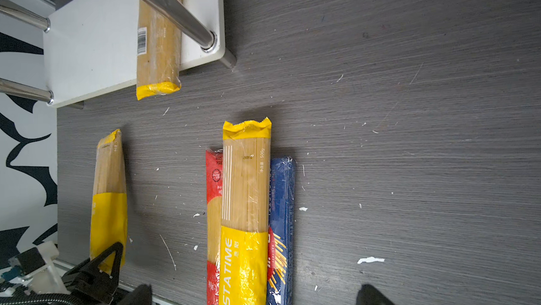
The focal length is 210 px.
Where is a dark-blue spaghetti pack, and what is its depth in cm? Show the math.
Position in the image: (279, 303)
Edges: (268, 254), (292, 255)
Apparent span = sqrt((292 - 268)^2 + (255 - 254)^2) = 24 px
True span: about 3.7 cm
Depth = focal length * true span / apparent span = 210 * 3.7 / 24 = 32.4 cm
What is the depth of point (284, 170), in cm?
32.2
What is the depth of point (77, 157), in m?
0.608
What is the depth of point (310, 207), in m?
0.337
